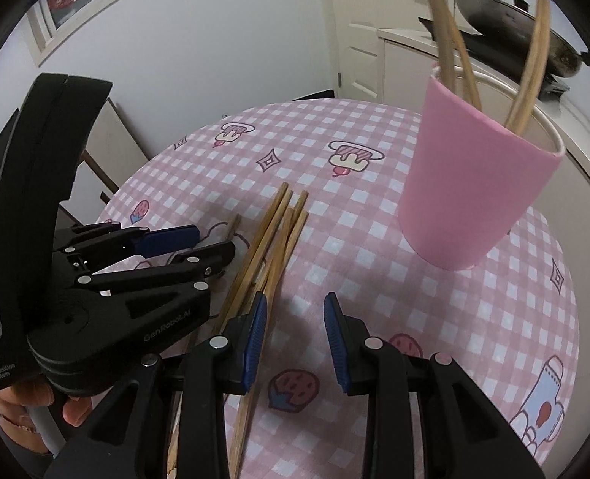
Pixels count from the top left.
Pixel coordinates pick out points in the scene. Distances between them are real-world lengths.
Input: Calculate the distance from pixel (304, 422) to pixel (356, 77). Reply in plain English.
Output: Estimated: 156.6 cm.
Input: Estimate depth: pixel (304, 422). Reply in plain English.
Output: 10.5 cm from the camera.
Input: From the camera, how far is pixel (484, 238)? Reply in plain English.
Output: I'd estimate 10.0 cm.
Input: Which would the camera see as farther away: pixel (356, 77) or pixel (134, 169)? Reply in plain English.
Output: Pixel (356, 77) is more distant.
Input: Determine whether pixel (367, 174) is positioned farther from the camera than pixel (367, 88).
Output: No.
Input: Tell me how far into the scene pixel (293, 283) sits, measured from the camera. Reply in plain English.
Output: Somewhere near 15.2 cm.
